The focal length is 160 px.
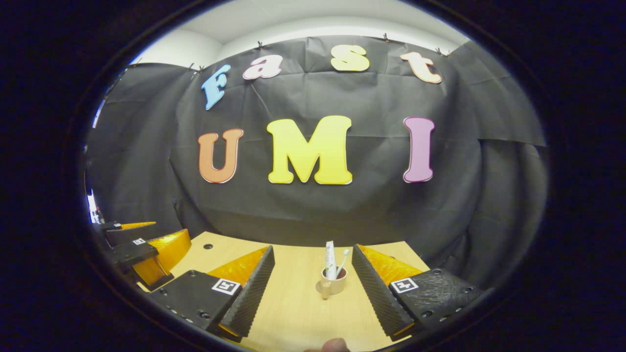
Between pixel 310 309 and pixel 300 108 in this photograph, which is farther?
pixel 300 108

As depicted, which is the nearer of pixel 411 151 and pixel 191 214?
pixel 411 151

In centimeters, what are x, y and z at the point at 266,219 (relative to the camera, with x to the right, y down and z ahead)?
(-20.3, 14.5, 71.6)

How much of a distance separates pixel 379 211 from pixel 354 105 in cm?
51.5

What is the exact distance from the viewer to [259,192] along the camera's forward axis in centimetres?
69.8

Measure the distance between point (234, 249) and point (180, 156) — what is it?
67.2 cm

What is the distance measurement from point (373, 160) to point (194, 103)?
1053mm

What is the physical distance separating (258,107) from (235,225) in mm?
670

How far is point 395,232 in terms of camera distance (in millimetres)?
652

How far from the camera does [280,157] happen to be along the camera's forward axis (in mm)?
650

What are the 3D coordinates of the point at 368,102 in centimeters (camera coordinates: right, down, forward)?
(24.5, -42.3, 54.8)

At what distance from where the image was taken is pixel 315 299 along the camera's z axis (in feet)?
1.283

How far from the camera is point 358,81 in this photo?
533mm

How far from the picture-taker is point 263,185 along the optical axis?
0.689 m

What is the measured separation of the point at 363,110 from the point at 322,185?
1.304ft

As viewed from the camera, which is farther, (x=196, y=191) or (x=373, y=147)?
(x=196, y=191)

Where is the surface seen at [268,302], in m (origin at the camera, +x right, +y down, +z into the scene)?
(-0.130, 0.388, 0.369)

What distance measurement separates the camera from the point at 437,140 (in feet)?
1.676

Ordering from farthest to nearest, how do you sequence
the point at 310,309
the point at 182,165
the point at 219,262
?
the point at 182,165, the point at 219,262, the point at 310,309

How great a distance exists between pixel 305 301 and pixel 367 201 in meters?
0.483

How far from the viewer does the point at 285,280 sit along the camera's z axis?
49.0 centimetres

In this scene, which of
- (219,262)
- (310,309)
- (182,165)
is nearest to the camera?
(310,309)

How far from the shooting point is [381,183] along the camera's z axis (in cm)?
59.8
